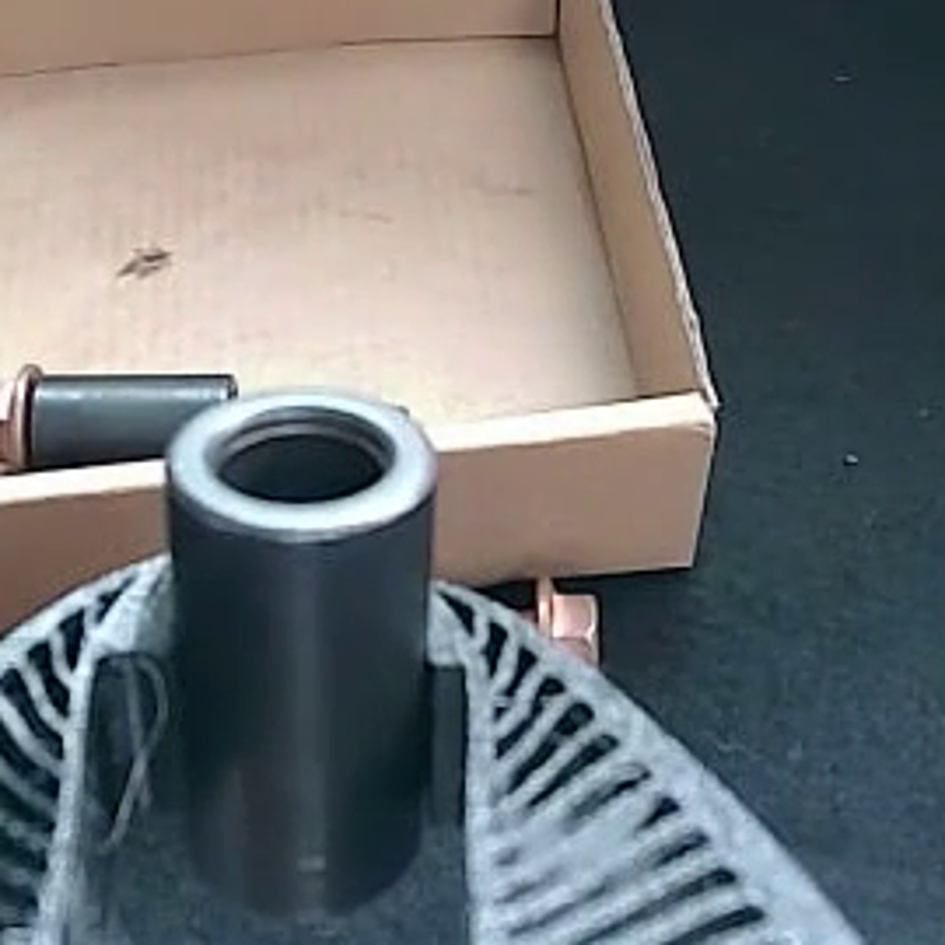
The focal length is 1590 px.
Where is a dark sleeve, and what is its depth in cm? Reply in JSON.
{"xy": [302, 621], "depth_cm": 11.0}
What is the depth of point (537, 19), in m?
0.35
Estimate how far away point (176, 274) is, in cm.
31.6
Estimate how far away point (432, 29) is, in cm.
35.5
